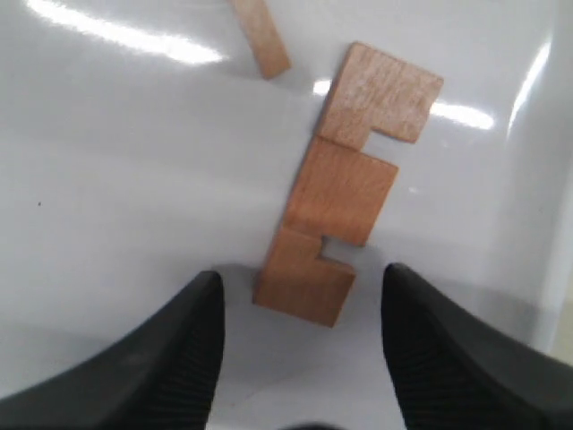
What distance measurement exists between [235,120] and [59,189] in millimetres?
52

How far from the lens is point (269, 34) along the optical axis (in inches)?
3.75

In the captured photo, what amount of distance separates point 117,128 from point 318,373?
9.3 cm

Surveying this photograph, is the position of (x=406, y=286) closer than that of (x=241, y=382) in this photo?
Yes

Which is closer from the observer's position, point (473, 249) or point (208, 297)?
point (208, 297)

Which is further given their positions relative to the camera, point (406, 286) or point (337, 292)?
point (337, 292)

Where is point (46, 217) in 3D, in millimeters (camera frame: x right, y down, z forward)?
(-66, 5, 122)

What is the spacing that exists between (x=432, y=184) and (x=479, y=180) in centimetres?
1.3

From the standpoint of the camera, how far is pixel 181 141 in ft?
0.39

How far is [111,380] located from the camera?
0.07 m

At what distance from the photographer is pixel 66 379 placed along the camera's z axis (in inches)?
2.63

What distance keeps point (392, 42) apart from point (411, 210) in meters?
0.05

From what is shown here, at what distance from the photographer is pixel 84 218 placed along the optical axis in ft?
0.40

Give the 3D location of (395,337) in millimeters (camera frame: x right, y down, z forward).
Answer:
(27, 34, 107)

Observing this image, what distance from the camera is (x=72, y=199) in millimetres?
122

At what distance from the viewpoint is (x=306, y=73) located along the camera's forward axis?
118 mm

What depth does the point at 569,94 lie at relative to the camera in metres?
0.12

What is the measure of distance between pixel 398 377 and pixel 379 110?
0.07 m

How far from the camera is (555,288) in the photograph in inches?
5.32

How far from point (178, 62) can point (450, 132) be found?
0.08m

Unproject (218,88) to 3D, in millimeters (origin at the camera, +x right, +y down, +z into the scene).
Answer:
(-18, -29, 117)
